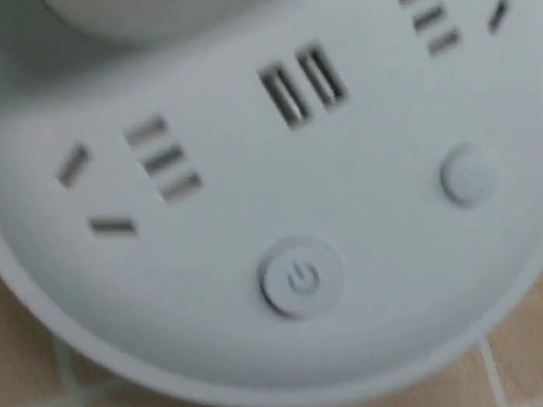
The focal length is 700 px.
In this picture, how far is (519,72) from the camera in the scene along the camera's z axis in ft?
0.473

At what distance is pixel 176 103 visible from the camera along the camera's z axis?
135 millimetres

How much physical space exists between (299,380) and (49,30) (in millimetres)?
80

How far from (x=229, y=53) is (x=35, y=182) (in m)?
0.043

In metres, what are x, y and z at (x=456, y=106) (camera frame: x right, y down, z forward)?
(0.038, -0.020, 0.142)

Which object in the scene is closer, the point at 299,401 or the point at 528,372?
the point at 299,401

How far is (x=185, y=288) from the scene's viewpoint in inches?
5.26

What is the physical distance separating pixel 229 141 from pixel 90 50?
0.030 m

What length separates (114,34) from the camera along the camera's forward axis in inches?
5.21

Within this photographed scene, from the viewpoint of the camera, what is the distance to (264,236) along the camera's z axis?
5.32 inches

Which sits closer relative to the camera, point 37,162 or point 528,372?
point 37,162

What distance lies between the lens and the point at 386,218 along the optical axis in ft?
0.454

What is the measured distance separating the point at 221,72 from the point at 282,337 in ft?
0.170

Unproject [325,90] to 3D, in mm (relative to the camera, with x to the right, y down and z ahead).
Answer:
(11, -22, 139)

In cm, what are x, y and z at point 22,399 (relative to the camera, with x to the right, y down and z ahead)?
(-5.3, 4.2, 15.7)

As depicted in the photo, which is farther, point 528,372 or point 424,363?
point 528,372

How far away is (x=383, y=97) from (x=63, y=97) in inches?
2.36

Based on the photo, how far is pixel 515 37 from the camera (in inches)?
5.68

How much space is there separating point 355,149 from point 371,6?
2.9 centimetres

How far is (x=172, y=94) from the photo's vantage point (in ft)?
0.444

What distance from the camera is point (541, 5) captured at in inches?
5.77
